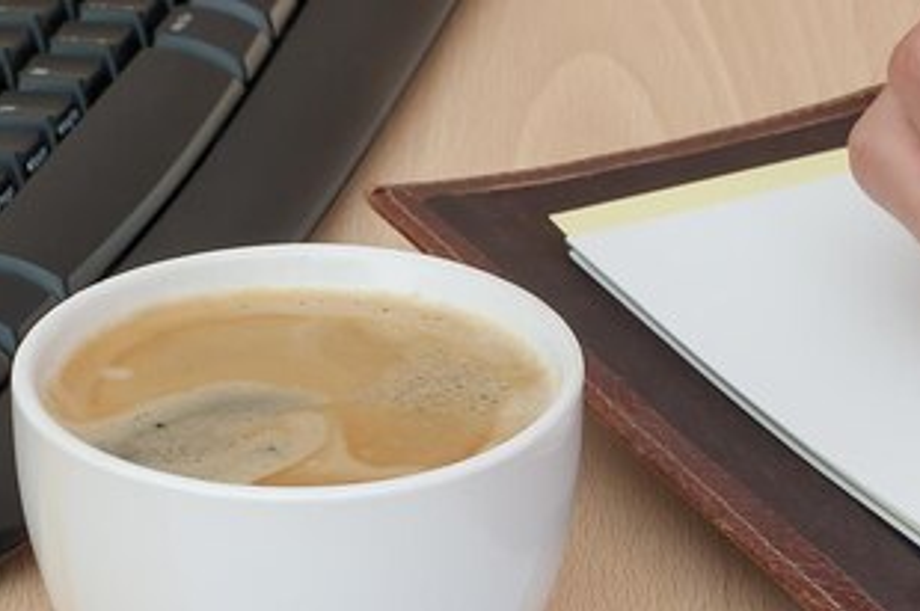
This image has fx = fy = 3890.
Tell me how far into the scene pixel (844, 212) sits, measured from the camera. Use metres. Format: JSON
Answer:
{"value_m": 0.704}
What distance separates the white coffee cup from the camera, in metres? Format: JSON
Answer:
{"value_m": 0.541}
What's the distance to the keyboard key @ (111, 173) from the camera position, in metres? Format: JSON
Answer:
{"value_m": 0.669}
